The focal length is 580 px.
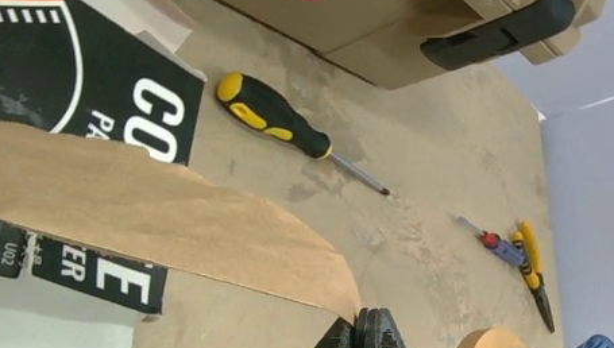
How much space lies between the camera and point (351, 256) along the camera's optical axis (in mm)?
468

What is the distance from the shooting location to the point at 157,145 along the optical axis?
0.967 feet

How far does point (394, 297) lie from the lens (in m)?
0.501

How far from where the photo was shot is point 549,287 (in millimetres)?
807

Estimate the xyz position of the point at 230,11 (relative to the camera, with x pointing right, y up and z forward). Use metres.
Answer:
(-0.052, 0.115, 0.438)

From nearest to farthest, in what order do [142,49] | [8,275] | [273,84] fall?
[8,275] < [142,49] < [273,84]

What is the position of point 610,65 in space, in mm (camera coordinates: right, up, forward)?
(467, 170, 847)

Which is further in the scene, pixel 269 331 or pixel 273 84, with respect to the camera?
pixel 273 84

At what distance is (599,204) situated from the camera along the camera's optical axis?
2.902ft

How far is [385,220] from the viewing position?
1.702 ft

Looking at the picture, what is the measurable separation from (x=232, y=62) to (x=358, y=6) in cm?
9.7

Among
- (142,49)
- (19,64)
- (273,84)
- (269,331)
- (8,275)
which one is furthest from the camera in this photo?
(273,84)

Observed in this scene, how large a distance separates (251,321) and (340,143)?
183mm

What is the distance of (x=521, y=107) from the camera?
35.04 inches

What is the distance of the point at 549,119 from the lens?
3.293ft

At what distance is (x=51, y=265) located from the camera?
0.234m

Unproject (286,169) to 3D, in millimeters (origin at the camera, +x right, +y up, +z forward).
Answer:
(-13, 3, 438)

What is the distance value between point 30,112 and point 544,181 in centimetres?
81.2

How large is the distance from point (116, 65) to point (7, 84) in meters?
0.052

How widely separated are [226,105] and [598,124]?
0.764 metres

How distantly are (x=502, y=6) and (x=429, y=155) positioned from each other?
0.853 ft

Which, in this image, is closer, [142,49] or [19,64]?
[19,64]

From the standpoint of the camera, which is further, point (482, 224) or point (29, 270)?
point (482, 224)
